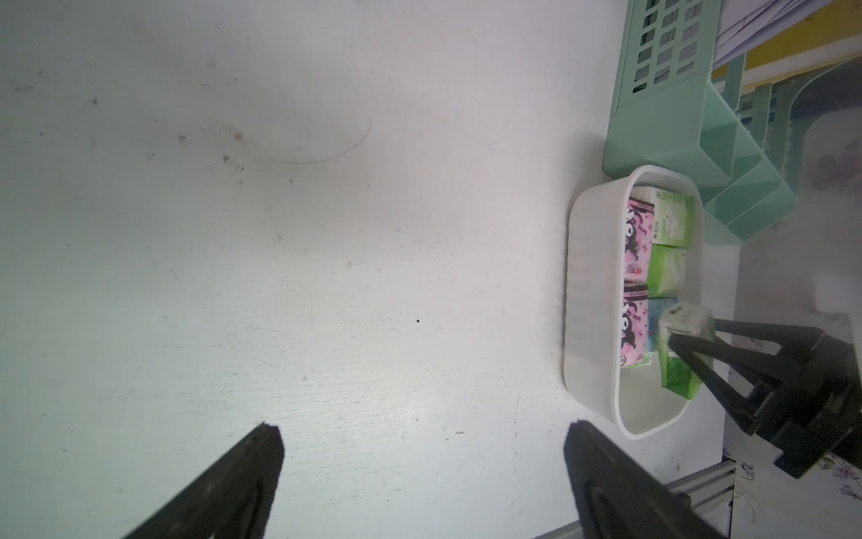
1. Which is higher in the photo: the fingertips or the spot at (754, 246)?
In the photo, the spot at (754, 246) appears higher than the fingertips.
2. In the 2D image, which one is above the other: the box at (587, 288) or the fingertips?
The box at (587, 288) appears above the fingertips in the 2D image.
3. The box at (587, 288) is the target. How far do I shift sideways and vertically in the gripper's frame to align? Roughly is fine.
The gripper should go 16 centimeters right and 7 centimeters down.
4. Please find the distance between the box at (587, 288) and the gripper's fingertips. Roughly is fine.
Looks like 26 centimeters.
